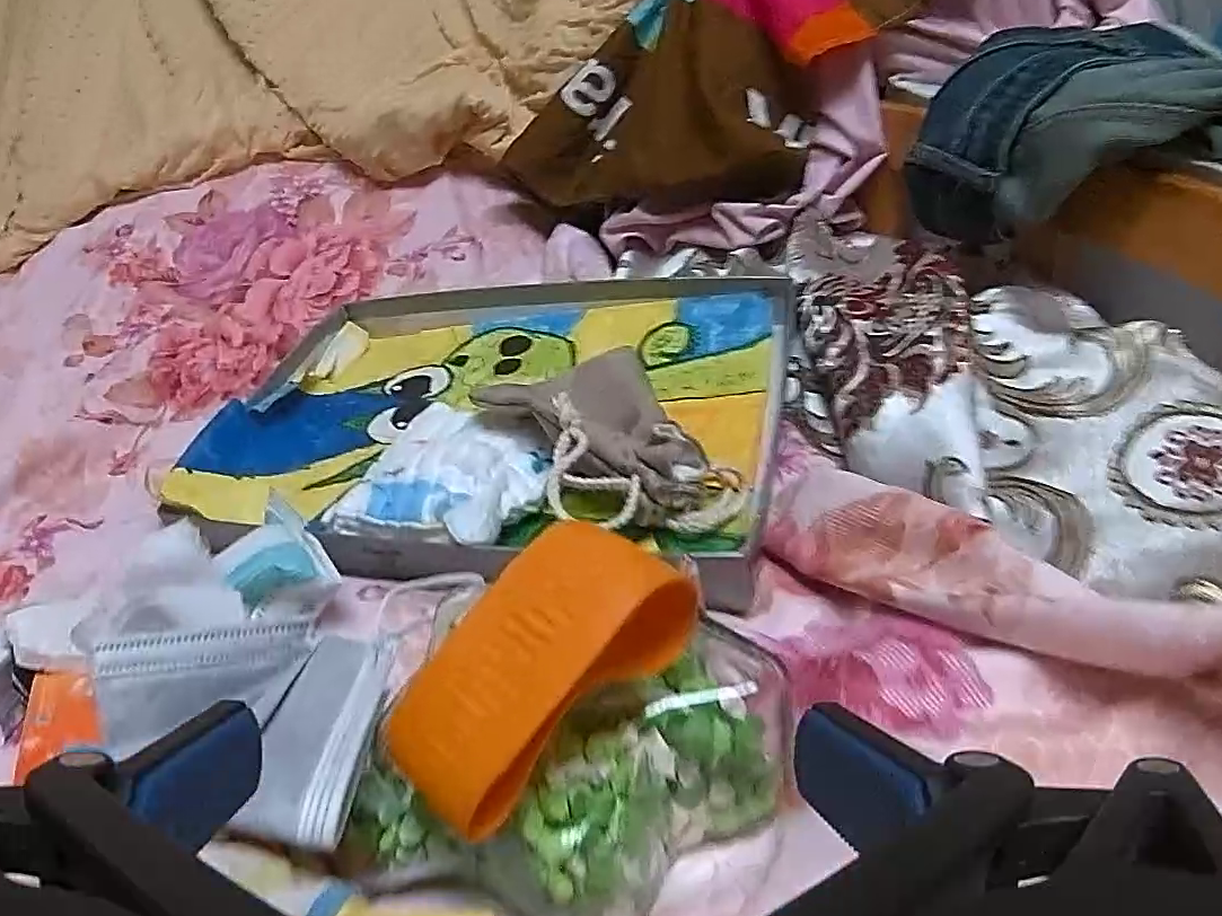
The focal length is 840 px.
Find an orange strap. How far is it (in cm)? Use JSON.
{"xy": [583, 611], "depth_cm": 22.2}
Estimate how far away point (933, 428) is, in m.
0.35
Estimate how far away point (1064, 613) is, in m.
0.25
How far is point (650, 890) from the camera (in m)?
0.24
